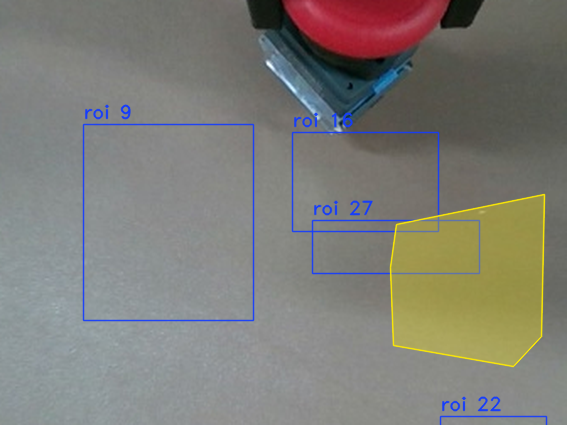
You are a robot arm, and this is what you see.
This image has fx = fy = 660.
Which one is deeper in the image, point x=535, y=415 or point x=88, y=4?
Point x=88, y=4 is further.

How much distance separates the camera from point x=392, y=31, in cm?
About 13.6 cm from the camera.

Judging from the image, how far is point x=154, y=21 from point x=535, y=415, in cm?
It comes to 19.5 cm.

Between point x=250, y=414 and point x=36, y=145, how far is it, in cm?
Best guess: 12.3 cm.

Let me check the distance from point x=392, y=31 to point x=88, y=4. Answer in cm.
My estimate is 15.4 cm.

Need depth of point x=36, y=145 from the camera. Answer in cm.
Roughly 24.3 cm.

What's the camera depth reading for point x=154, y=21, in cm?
Looks like 24.7 cm.

